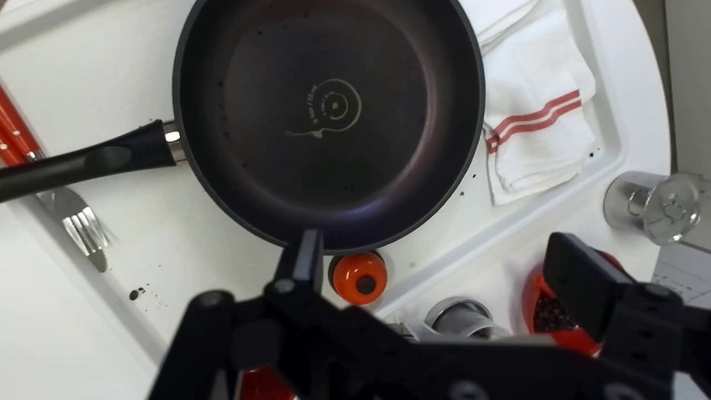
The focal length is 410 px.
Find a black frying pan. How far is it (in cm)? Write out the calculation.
Location: (329, 86)
Opposite edges: (176, 126), (481, 126)
Size in pixels = 481 − 176 = 305 px
Physical size ≈ 29.1 cm
Depth = focal length × physical size / size in pixels = 410 × 29.1 / 305 = 39.1 cm
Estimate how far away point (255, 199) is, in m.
0.422
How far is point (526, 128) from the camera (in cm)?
47.4
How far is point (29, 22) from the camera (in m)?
0.344
